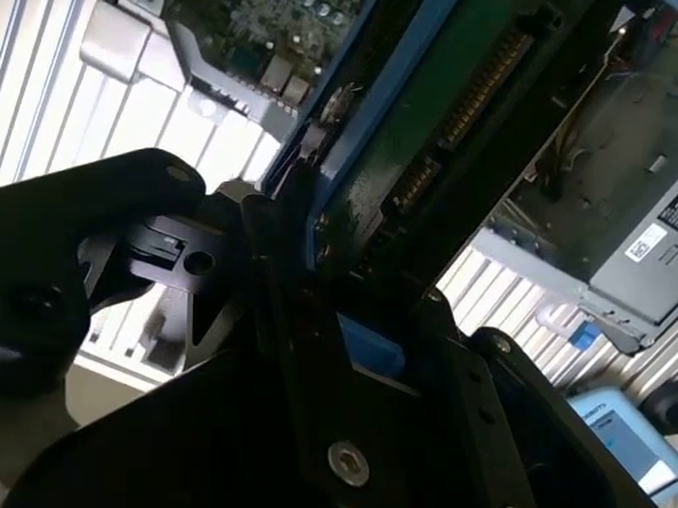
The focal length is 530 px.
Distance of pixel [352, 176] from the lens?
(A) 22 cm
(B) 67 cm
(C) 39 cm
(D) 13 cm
D
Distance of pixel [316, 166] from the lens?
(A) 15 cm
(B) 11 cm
A
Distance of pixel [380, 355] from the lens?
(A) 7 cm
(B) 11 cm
B
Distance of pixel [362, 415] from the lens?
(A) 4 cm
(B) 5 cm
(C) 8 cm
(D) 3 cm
C
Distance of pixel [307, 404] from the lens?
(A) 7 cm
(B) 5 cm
A
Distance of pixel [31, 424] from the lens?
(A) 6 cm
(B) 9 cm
A
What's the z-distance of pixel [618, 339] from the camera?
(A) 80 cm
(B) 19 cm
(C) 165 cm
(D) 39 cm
D
